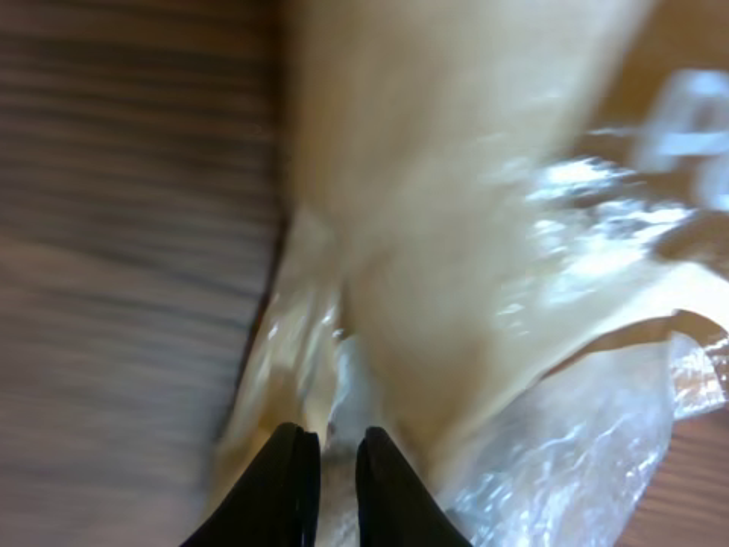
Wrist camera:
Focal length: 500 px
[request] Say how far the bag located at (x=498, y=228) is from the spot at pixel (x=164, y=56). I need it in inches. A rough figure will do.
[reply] 3 inches
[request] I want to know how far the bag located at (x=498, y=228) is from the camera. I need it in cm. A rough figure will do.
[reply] 12 centimeters
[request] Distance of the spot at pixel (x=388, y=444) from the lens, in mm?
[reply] 83 millimeters
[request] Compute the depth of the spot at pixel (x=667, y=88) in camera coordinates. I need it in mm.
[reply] 110 millimeters
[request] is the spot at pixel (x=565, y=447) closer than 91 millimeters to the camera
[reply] no
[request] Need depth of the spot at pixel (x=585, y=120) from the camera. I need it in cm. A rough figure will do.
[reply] 11 centimeters
